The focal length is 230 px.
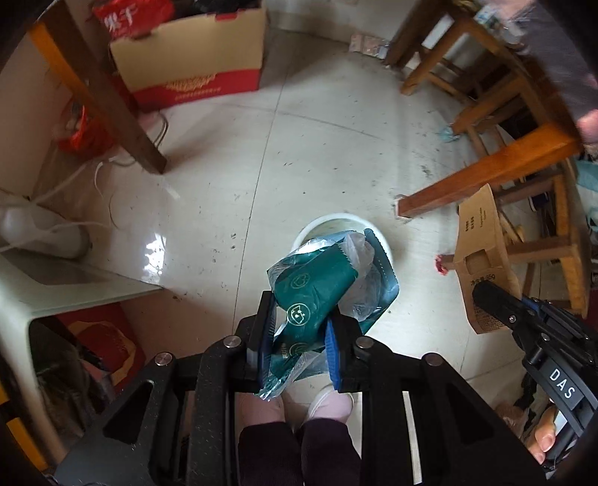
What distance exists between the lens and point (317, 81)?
1.919 ft

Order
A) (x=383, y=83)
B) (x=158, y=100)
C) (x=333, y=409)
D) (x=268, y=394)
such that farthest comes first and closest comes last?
1. (x=383, y=83)
2. (x=158, y=100)
3. (x=333, y=409)
4. (x=268, y=394)

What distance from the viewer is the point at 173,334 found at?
0.431m

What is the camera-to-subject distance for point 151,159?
41.8 centimetres

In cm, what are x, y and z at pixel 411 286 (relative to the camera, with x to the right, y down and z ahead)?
(29.5, 11.5, 54.7)

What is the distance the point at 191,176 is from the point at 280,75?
0.415 metres

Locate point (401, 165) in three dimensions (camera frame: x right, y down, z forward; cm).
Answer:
(29.7, -22.4, 59.3)

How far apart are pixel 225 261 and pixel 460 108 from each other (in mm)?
1141

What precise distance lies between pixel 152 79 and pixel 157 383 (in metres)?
0.647

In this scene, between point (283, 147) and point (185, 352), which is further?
point (283, 147)

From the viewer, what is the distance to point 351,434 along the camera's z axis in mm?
460

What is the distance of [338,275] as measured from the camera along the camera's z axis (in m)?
0.100

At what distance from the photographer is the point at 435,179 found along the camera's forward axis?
2.012 ft

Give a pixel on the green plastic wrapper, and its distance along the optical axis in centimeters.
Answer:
[318,284], 9.9 centimeters

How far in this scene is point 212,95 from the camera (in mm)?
518

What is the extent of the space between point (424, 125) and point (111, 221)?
3.261 feet

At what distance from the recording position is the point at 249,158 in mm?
513

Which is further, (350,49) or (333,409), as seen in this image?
(350,49)
